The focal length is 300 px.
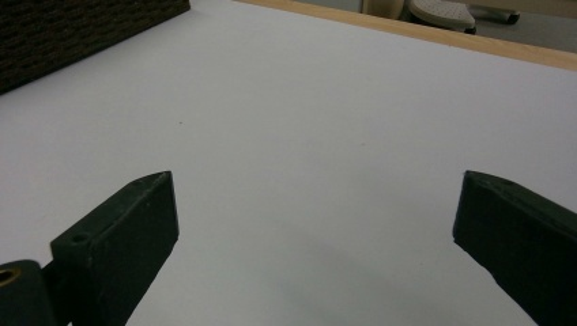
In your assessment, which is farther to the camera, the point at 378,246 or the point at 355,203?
the point at 355,203

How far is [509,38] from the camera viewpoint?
1526mm

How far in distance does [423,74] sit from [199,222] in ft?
0.937

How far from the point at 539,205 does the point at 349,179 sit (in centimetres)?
16.6

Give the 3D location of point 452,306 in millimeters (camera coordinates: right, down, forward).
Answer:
(93, 81, 166)

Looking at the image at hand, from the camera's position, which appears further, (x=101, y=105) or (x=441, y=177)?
(x=101, y=105)

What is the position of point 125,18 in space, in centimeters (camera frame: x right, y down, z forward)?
(-23.8, -21.3, 43.2)

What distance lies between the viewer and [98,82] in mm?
364

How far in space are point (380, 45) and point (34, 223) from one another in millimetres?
403

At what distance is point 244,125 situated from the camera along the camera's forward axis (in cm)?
28.8

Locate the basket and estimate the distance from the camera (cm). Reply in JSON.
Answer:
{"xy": [82, 26], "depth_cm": 39.1}

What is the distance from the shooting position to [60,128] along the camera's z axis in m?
0.304

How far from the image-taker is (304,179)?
0.778ft

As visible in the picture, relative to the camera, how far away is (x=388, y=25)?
0.448 meters

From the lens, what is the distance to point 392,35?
15.78 inches

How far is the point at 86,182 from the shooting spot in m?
0.250

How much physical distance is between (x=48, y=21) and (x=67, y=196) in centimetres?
26.2

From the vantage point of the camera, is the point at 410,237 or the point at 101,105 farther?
the point at 101,105
